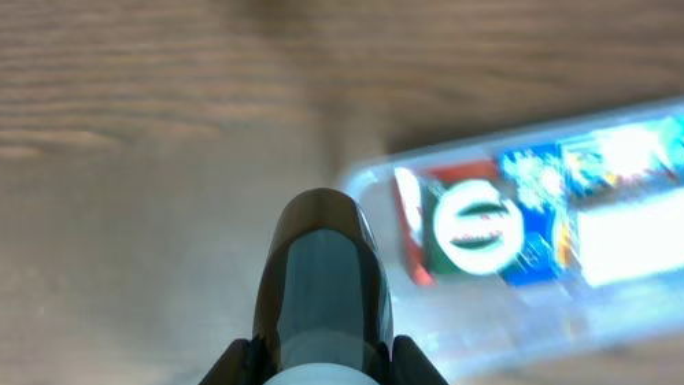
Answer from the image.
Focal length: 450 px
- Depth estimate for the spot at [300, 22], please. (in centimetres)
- approx. 33.3 cm
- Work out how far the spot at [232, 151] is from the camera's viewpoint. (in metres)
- approx. 0.337 m
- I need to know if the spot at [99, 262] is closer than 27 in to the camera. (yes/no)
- yes
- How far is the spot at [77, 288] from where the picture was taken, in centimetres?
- approx. 33.3 cm
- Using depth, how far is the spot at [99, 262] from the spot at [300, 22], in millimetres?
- approx. 241 mm
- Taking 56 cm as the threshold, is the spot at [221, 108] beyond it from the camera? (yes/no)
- no
